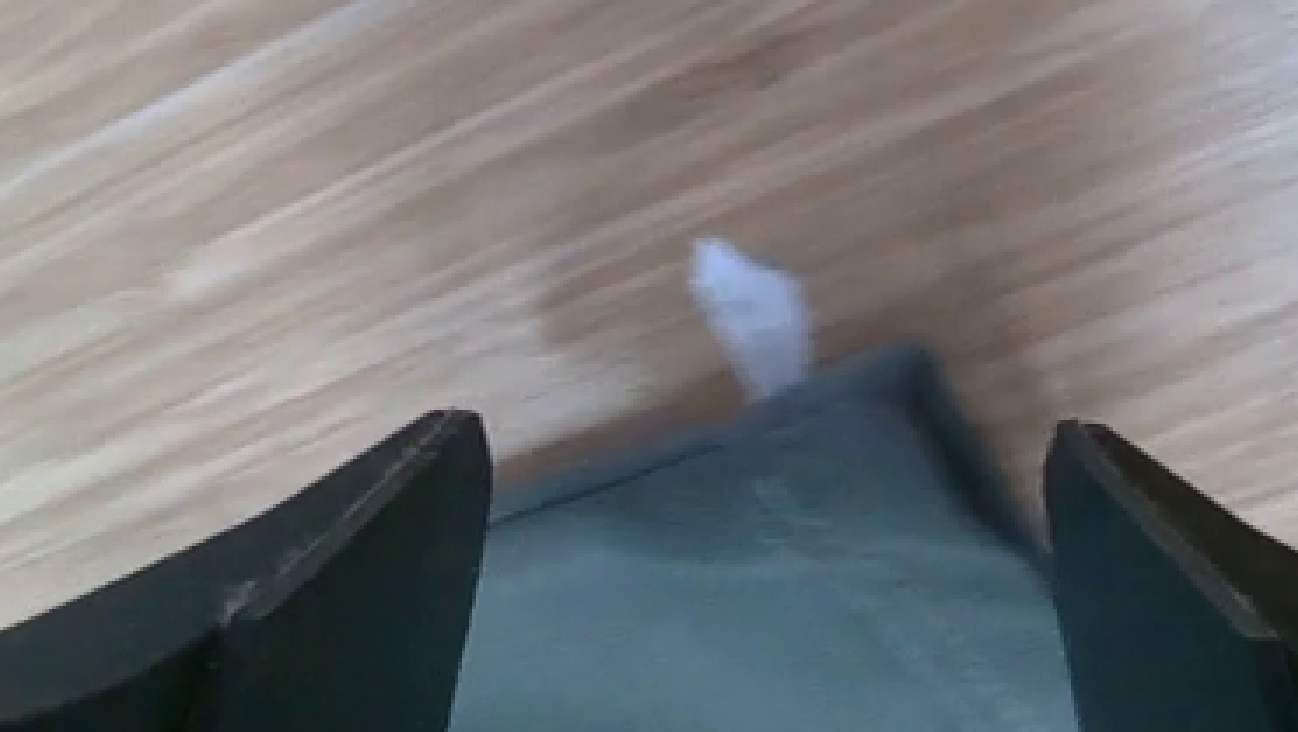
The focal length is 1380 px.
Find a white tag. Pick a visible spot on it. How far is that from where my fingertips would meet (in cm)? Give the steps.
Where the fingertips would meet: at (756, 451), depth ≈ 14.9 cm
White tag: at (750, 313), depth ≈ 16.0 cm
Ahead = object depth − fingertip depth = 16.0 − 14.9 = 1.1 cm
Right of the fingertips ≈ -0.1 cm
Down from the fingertips ≈ -1.5 cm
Total distance = √(ahead² + right² + down²) = √(1.1² + (-0.1)² + (-1.5)²) = 1.9 cm
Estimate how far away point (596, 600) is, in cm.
17.5
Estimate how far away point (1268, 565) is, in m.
0.100
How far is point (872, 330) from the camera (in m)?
0.158
